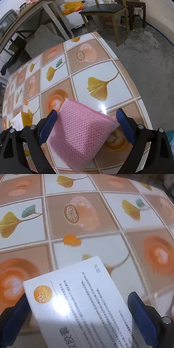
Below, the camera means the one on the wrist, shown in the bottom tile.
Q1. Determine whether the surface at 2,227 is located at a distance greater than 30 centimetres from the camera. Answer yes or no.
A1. no

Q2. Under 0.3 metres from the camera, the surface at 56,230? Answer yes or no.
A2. yes

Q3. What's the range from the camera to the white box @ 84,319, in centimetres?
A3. 9.8 centimetres

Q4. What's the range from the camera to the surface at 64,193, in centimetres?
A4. 20.0 centimetres

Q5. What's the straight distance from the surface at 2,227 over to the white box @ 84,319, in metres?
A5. 0.160 metres

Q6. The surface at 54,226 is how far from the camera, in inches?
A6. 6.5 inches

